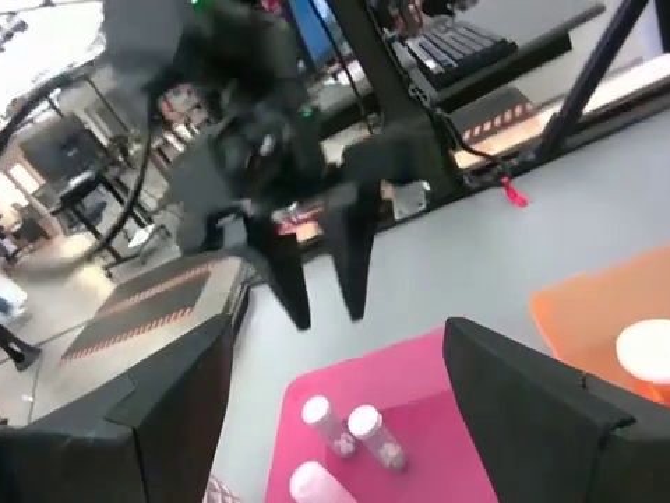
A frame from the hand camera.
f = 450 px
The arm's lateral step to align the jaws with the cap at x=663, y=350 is 21 cm right.
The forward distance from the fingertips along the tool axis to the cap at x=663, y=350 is 14 cm.
